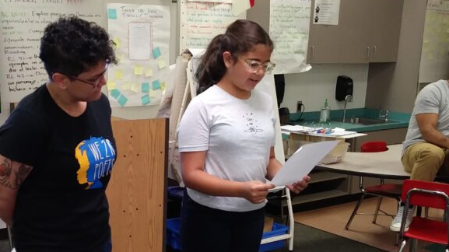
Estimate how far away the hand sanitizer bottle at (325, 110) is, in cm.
535.9
